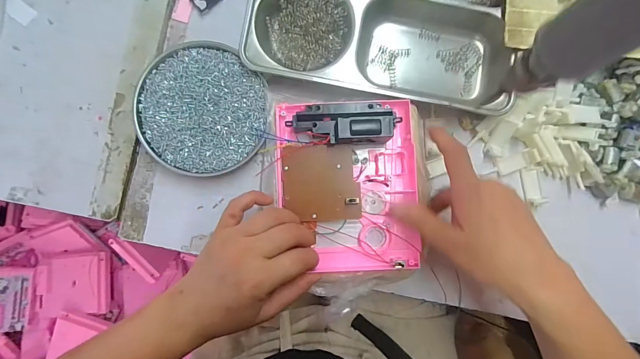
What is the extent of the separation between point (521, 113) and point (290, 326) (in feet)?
1.19

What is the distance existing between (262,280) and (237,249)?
0.03m

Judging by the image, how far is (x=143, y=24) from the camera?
35.9cm

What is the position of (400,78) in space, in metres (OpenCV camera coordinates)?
(0.089, -0.112, 0.380)

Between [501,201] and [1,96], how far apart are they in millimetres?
482

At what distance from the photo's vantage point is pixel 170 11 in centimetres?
36.6

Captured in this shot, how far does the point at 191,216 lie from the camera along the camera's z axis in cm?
36.2

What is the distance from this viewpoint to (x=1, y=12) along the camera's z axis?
1.150 ft

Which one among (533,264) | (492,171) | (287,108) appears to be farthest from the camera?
(492,171)

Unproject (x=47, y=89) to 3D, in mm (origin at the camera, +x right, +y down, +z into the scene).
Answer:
(-281, -93, 351)

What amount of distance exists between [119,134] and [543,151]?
1.469 ft

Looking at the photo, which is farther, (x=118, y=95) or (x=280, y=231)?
(x=118, y=95)

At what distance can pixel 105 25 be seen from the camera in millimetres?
357

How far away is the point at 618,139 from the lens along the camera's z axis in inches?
14.51

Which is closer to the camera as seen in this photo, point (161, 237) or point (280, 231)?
point (280, 231)

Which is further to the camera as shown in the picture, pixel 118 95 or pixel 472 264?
pixel 118 95

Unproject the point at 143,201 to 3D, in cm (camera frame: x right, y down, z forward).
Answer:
(-18.7, 2.3, 36.1)

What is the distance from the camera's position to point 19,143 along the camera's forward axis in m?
0.34

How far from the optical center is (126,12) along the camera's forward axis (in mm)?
358

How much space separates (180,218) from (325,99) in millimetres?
199

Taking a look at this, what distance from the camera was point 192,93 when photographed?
1.139 ft

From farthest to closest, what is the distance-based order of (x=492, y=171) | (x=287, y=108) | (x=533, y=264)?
(x=492, y=171), (x=287, y=108), (x=533, y=264)

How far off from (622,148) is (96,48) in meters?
0.57
